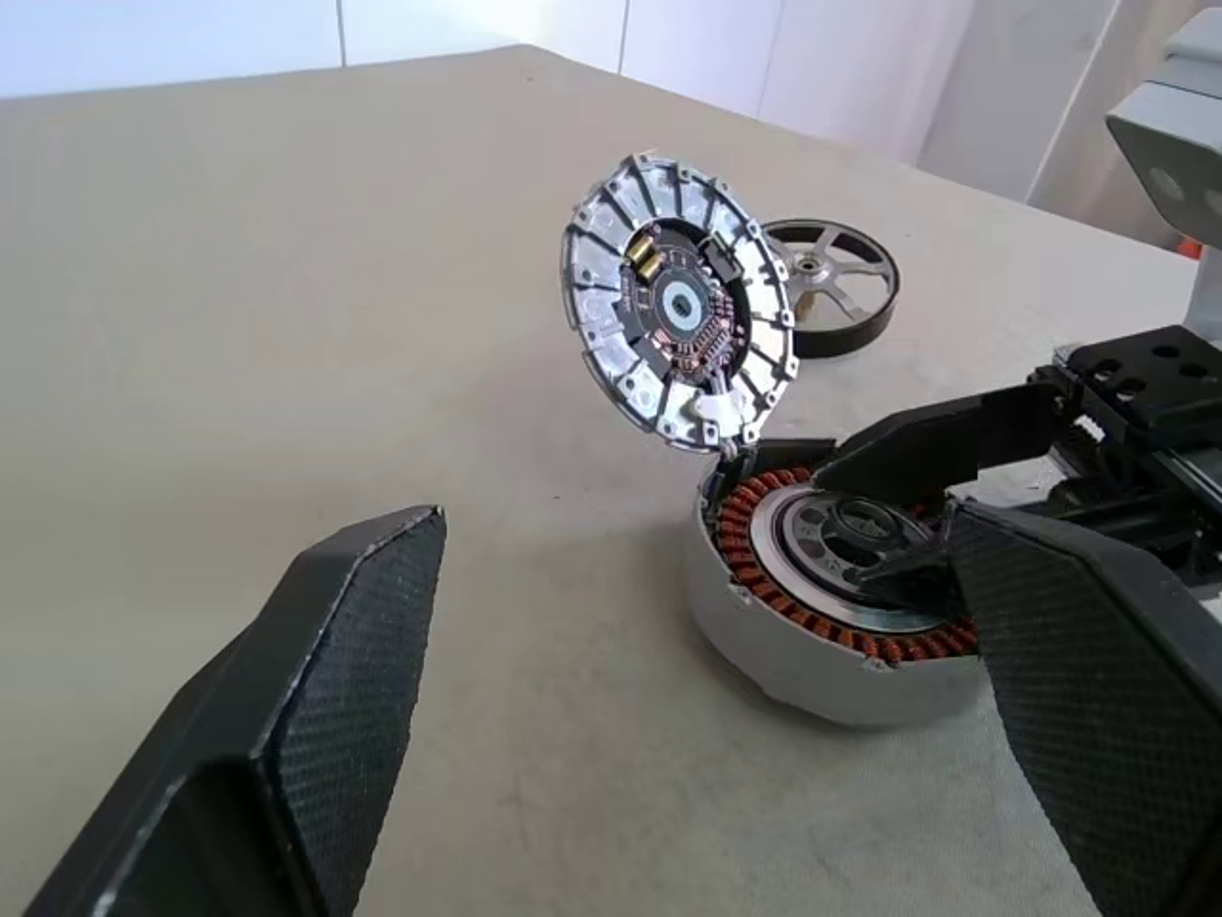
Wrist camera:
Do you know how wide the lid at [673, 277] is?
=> 3.1 in.
